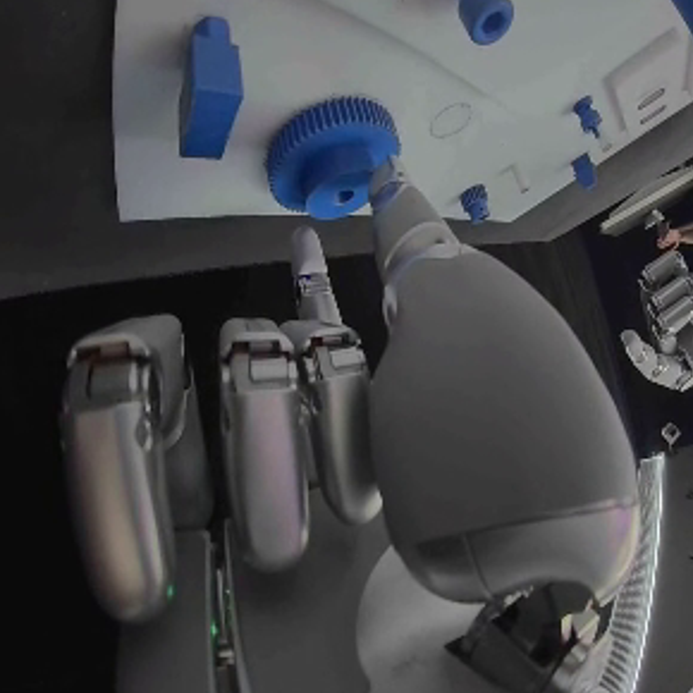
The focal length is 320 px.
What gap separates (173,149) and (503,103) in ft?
0.473

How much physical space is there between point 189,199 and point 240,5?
0.083 metres

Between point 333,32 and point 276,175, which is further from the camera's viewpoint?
point 276,175

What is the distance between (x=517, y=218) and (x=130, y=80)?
413 mm

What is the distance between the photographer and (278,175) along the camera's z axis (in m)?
0.119

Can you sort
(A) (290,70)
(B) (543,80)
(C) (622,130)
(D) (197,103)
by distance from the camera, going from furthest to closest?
(C) (622,130) > (B) (543,80) > (A) (290,70) > (D) (197,103)

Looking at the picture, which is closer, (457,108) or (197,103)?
(197,103)

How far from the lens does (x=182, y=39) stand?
0.216 ft

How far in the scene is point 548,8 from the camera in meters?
0.066

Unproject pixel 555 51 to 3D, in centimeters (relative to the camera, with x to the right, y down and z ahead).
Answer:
(8.3, -9.5, 8.8)

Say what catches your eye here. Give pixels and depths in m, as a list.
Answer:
- gear [330, 156]: 0.115 m
- small blue block [211, 84]: 0.060 m

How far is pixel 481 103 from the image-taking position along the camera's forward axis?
0.413ft

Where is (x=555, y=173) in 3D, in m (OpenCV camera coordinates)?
(0.195, -0.127, 0.239)

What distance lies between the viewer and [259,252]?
22.0cm

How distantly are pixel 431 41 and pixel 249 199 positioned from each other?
0.342 ft

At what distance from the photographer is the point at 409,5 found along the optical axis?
0.063 metres

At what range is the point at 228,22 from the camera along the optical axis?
0.066 meters

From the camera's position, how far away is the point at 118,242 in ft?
0.479
